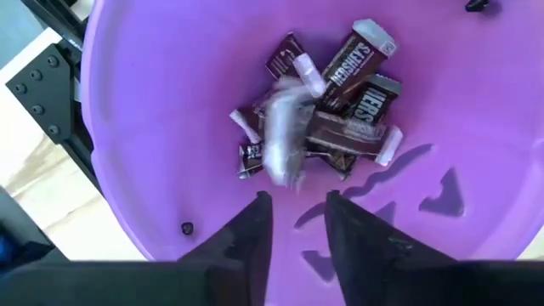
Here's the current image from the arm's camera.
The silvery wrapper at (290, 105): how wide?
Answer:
2.7 cm
